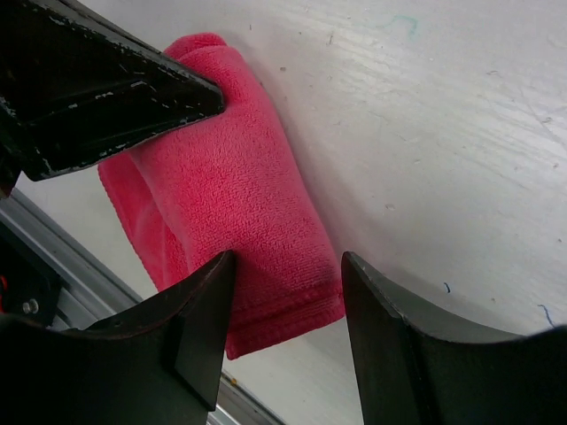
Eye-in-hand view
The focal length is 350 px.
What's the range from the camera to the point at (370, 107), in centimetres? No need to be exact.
17 cm
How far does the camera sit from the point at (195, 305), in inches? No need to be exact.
4 in
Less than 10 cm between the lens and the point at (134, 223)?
no
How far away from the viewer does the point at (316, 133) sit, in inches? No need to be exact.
7 in
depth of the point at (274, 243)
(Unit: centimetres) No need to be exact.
15 cm
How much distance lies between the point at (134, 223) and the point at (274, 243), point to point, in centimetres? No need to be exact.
10 cm
